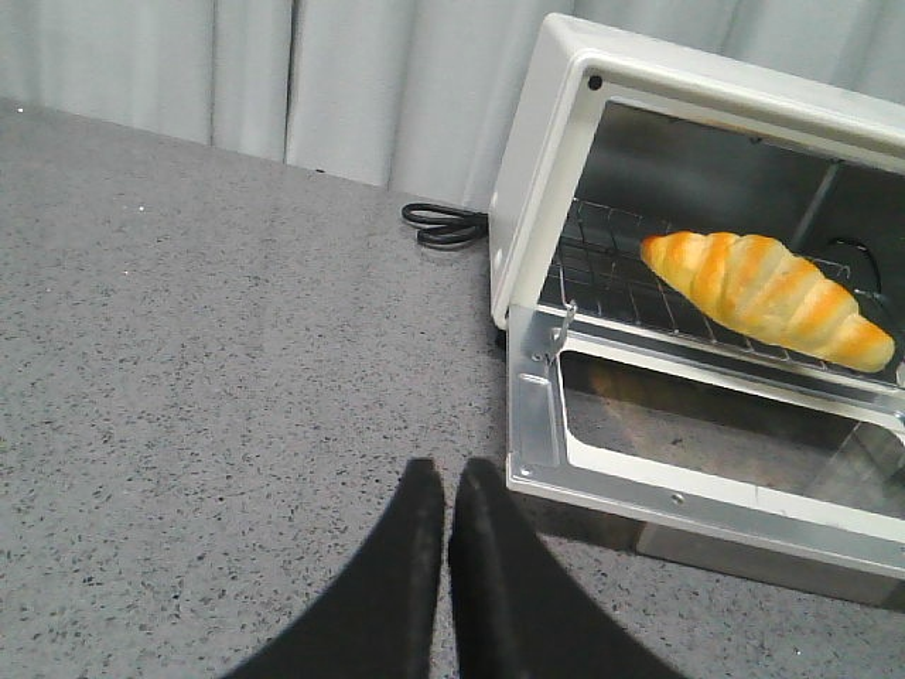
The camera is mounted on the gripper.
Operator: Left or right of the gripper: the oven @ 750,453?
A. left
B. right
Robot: B.
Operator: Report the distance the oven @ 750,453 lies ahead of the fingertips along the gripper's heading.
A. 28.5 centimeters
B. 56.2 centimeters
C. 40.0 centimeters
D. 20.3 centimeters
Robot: A.
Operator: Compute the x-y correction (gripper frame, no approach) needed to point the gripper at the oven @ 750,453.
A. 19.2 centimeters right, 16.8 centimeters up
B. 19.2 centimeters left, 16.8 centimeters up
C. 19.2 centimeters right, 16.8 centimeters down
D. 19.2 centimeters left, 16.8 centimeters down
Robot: C.
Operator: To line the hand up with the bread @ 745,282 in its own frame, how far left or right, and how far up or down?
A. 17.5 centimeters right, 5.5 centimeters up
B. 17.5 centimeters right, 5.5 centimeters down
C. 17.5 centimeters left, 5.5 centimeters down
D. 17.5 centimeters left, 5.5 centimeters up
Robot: B.
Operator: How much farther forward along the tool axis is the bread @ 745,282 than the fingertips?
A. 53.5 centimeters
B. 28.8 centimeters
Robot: B.
